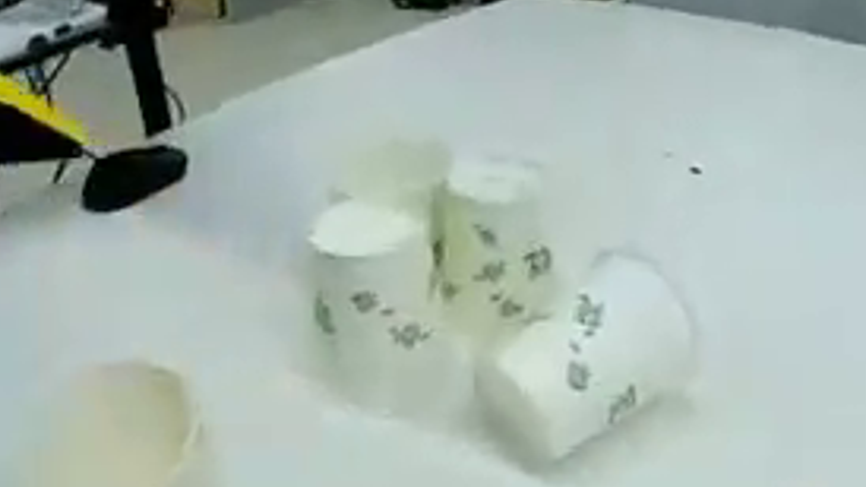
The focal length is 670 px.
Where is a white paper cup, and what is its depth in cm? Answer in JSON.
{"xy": [393, 358], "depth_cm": 29.7}
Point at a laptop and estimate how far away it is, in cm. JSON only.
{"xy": [55, 4], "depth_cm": 53.0}
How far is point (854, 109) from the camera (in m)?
0.663
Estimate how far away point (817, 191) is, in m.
0.491
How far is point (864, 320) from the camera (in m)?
0.343
